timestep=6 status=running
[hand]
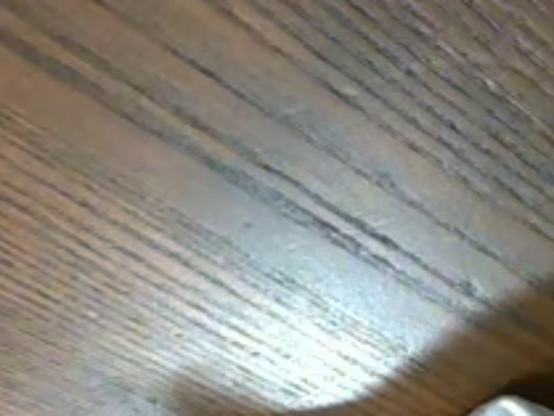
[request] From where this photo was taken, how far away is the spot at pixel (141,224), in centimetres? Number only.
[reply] 12.6
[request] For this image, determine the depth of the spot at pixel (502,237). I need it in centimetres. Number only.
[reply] 13.2
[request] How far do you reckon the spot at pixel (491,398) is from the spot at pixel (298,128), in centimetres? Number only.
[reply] 6.8
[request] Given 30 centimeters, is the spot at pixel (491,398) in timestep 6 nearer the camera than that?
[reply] Yes.
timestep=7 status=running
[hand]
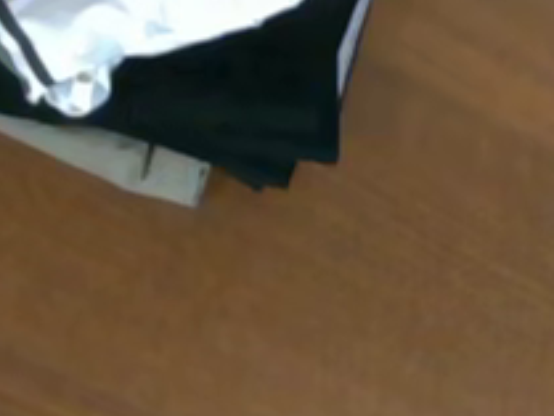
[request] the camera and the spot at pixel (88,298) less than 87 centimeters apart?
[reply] Yes.
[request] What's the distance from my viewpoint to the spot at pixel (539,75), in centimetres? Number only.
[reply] 52.2
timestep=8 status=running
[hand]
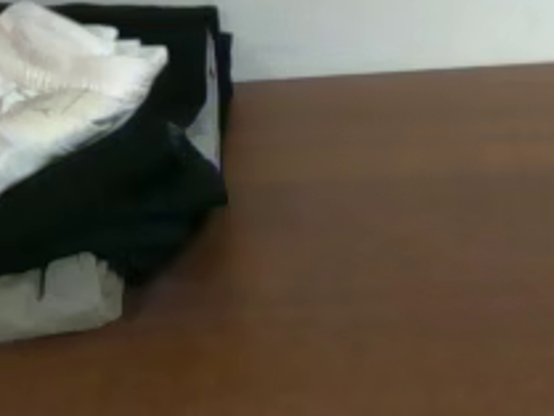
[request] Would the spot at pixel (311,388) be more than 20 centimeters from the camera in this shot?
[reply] Yes.
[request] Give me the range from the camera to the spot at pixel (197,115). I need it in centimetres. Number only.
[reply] 48.5
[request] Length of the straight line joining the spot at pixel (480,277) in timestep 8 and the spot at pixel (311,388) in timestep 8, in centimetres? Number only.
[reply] 10.6
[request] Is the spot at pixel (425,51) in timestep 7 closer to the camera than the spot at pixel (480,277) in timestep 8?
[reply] No.
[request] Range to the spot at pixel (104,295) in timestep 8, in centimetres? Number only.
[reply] 39.1
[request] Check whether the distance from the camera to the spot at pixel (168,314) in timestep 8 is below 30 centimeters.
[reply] No.
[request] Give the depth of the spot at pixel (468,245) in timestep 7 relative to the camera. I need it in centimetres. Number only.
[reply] 48.8
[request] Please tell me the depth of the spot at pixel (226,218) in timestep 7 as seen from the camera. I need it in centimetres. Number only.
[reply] 46.0
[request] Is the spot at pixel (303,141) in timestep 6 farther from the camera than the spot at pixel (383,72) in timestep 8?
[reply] No.
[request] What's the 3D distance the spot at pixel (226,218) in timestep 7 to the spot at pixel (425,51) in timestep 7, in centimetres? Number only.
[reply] 15.9
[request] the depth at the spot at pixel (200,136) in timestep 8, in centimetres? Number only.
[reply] 47.3
